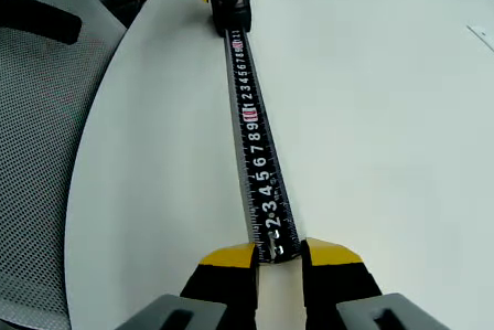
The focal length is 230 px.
distance camera the tape measure
(Unit: cm) Number only. -> 11.6
Is the breadth of the tape measure smaller than 1 cm? Reply YES or NO. -> NO.
